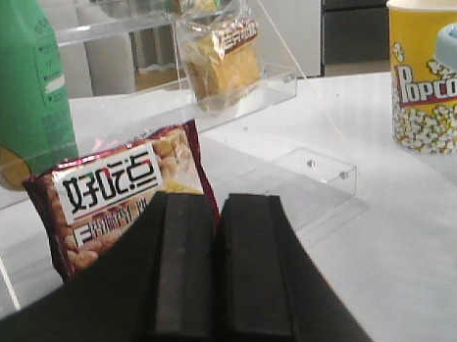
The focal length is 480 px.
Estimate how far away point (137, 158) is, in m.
0.368
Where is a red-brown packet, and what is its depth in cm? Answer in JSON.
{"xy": [89, 197], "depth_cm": 34.3}
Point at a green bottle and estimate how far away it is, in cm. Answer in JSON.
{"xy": [8, 38], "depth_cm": 33.4}
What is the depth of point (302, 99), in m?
0.821
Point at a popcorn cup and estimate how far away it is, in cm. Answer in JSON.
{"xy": [427, 87], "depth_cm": 55.9}
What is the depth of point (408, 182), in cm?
53.2
